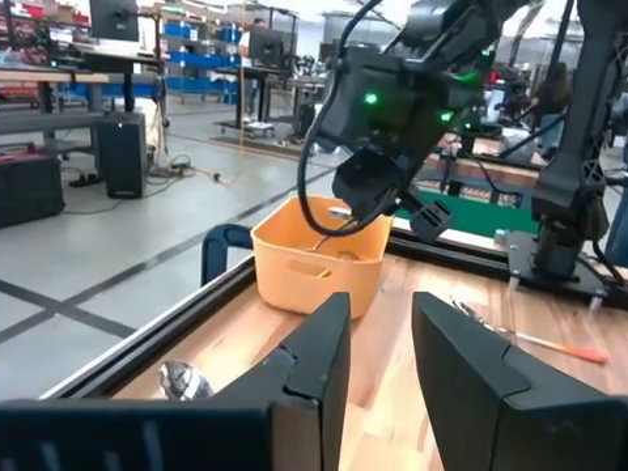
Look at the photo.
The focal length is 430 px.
Operator: Which is closer to where the photo was taken from, the spot at [240, 21] or the spot at [554, 221]?
Robot: Comparing the spot at [240, 21] and the spot at [554, 221], the smaller distance from the camera belongs to the spot at [554, 221].
Operator: Distance, the spot at [380, 408] to the spot at [554, 221]?
Robot: The direct distance between the spot at [380, 408] and the spot at [554, 221] works out to 38.0 centimeters.
Operator: Give me the range from the camera to the spot at [356, 284].
Robot: The camera sees the spot at [356, 284] at a depth of 43.2 centimeters.
Operator: camera-to-spot at [246, 41] minus camera-to-spot at [380, 408]?
Robot: The distance from the camera to the spot at [246, 41] exceeds that to the spot at [380, 408] by 459.3 centimeters.
Operator: Give the depth of the spot at [361, 130] relative to the camera.
Robot: The scene depth at the spot at [361, 130] is 37.5 centimeters.
